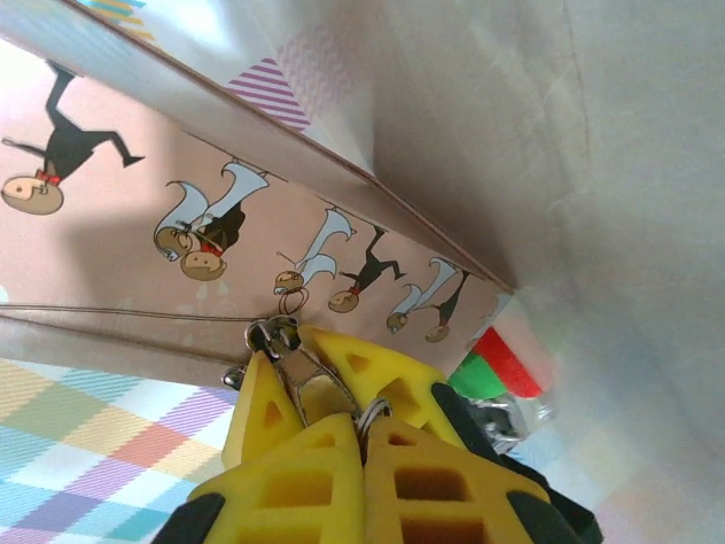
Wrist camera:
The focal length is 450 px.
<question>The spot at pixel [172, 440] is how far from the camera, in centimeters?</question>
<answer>72.0 centimeters</answer>
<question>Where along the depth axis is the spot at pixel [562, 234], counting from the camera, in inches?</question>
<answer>6.1 inches</answer>
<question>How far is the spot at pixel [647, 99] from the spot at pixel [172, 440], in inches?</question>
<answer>31.1 inches</answer>
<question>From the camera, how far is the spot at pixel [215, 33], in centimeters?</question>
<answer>39.7 centimeters</answer>
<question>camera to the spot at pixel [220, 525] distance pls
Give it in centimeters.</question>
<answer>5.7 centimeters</answer>
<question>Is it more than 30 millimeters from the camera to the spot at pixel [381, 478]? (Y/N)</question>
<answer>Y</answer>
